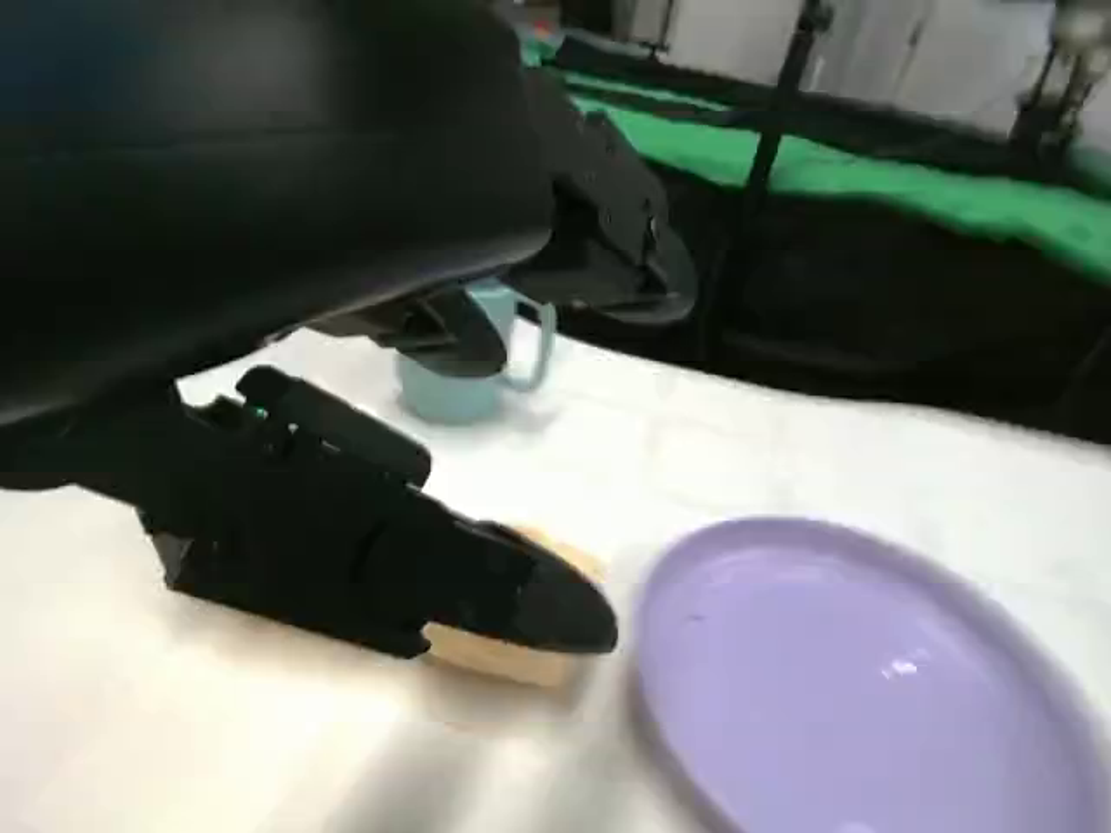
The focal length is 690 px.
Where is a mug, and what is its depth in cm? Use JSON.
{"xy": [452, 400], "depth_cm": 45.5}
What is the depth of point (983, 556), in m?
0.410
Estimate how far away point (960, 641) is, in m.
0.330
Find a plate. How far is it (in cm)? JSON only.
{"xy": [868, 696], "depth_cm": 30.6}
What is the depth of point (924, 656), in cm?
32.7
